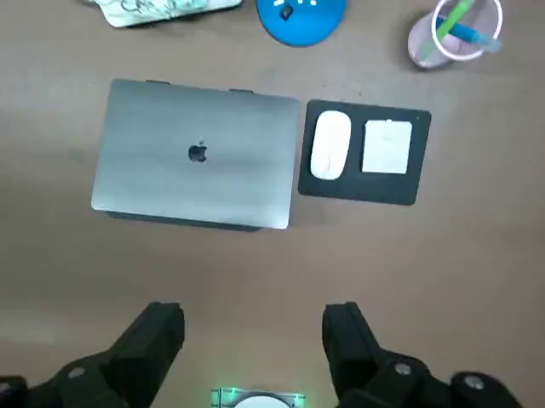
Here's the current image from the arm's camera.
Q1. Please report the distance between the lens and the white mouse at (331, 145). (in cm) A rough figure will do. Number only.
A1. 54

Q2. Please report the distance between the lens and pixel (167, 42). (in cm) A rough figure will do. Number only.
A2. 53

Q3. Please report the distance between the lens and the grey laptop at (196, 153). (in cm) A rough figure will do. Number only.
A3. 51

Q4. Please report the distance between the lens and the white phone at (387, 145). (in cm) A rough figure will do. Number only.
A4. 55

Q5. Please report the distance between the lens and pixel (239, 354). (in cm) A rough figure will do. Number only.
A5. 67

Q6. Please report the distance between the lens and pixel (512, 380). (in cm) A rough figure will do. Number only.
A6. 66

